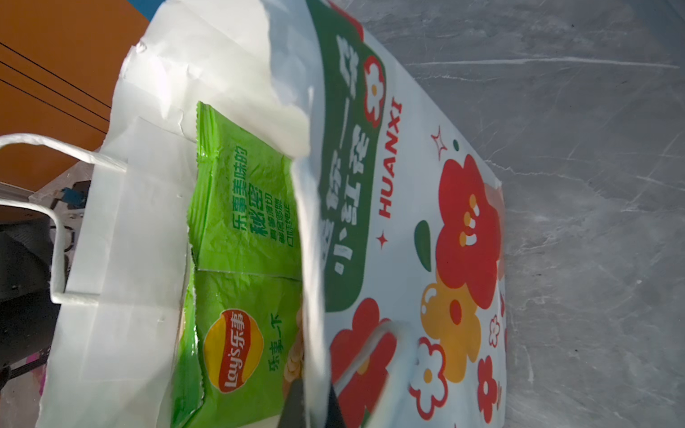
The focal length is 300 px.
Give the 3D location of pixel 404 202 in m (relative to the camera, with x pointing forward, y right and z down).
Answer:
(0.142, 0.027, -0.005)

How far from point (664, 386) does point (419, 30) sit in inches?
15.24

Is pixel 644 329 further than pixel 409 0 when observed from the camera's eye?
No

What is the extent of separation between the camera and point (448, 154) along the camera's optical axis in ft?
0.591

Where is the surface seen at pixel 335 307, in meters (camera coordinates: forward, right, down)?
(0.102, -0.003, 0.030)

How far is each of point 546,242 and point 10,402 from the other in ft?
3.023

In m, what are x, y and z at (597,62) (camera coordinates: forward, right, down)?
(0.313, 0.234, -0.131)

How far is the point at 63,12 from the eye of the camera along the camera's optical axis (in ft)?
1.346

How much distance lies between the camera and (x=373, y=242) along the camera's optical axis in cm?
12.2

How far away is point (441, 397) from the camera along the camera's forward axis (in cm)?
14.9

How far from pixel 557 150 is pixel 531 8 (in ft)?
0.509

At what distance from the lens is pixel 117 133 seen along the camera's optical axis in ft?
0.570

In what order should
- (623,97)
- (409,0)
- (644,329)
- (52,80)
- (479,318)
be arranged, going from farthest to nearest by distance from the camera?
1. (52,80)
2. (409,0)
3. (623,97)
4. (644,329)
5. (479,318)

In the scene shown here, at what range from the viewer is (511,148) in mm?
319

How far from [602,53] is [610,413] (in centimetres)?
29.0

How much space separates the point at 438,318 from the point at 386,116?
0.095m

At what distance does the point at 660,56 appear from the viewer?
29.6 cm

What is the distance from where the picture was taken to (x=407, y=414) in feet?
0.417

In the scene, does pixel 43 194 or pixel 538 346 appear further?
pixel 43 194

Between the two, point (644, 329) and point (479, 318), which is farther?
point (644, 329)

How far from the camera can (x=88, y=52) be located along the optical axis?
469mm

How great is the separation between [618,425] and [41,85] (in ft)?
2.815

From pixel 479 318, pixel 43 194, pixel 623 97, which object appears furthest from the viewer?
pixel 43 194
